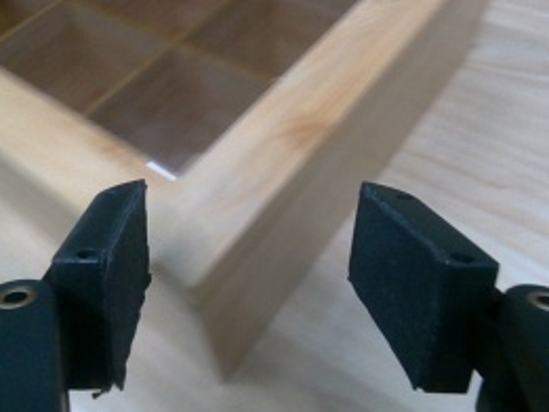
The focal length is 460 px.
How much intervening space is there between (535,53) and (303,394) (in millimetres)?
234

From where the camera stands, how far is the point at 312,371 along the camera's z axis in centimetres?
17.8

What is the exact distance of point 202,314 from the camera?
12.8 cm

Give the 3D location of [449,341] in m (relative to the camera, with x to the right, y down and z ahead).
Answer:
(0.026, 0.021, 0.075)

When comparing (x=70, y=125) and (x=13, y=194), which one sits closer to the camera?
(x=70, y=125)

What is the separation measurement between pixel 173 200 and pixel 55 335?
0.07m

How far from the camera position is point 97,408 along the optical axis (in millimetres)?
168

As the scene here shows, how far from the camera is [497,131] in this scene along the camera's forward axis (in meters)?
0.25

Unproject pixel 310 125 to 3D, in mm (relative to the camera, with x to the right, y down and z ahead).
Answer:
(11, -25, 146)

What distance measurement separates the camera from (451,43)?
22.9 centimetres

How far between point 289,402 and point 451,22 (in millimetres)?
171

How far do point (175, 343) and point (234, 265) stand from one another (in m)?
0.07

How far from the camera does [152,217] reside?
126 millimetres

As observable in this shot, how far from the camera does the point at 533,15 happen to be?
302 millimetres

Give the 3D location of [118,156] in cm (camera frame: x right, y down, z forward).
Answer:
(-4.8, -1.5, 13.7)

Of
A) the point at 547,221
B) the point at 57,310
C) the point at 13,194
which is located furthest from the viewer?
the point at 547,221

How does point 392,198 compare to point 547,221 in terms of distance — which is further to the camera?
point 547,221

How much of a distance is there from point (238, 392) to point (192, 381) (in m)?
0.02

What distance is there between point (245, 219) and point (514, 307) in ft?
0.23

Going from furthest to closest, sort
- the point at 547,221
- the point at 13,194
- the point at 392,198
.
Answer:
the point at 547,221
the point at 13,194
the point at 392,198

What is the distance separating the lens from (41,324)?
5.8cm

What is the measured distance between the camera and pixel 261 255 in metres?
0.15

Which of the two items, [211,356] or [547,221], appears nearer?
[211,356]
